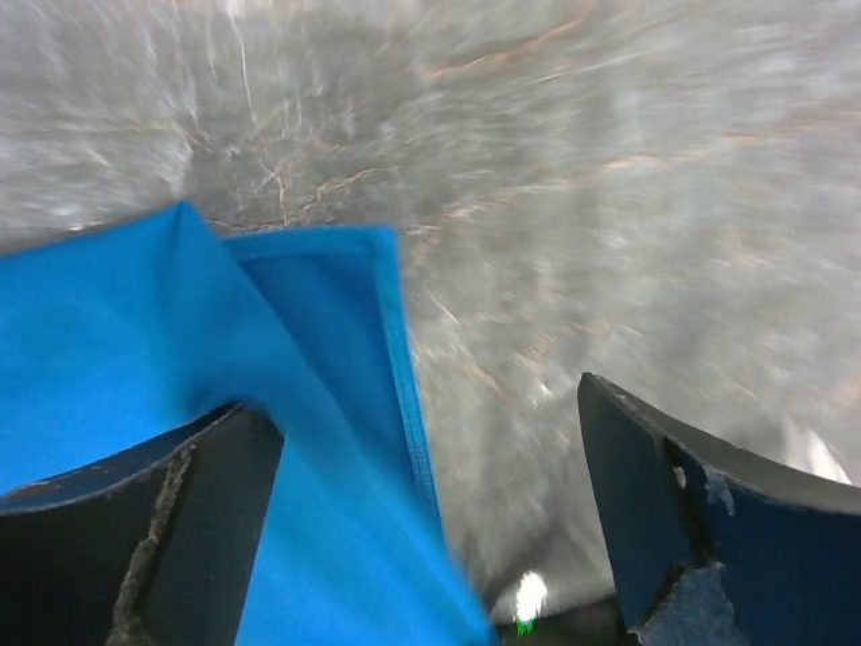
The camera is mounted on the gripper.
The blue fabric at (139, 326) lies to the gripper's left.
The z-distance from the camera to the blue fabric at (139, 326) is 170 mm.
